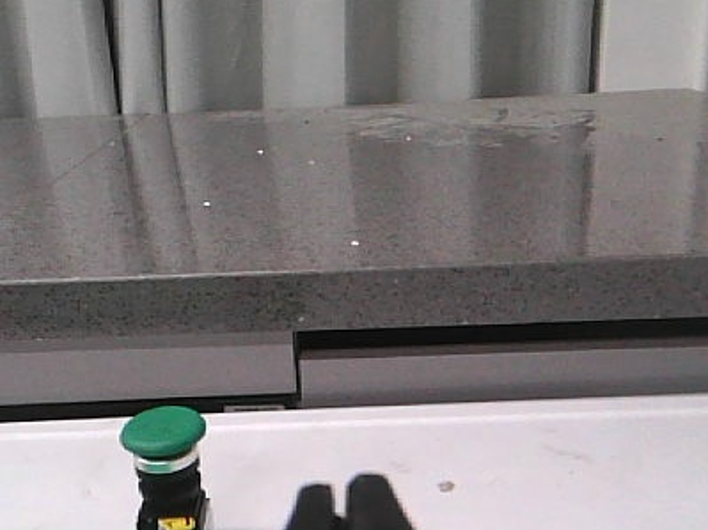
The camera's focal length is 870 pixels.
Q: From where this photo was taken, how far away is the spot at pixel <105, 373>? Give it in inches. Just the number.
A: 21.9
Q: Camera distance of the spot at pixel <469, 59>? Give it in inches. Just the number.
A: 44.3
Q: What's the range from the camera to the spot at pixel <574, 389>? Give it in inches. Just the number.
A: 22.4
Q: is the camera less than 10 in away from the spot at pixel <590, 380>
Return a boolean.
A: False
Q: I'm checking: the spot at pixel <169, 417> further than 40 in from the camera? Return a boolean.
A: False
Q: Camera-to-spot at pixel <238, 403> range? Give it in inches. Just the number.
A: 22.4
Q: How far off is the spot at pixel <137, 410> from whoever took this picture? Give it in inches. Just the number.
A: 22.7
